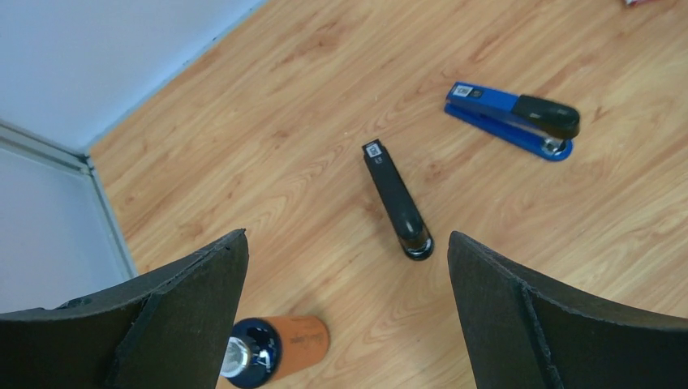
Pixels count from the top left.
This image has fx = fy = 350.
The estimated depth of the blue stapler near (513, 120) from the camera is 38.1 centimetres.
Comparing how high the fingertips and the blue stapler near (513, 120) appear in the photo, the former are lower.
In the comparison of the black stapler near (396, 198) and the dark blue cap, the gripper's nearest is the dark blue cap.
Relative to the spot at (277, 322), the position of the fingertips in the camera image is higher.
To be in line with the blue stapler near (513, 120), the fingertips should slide 17.8 centimetres right.
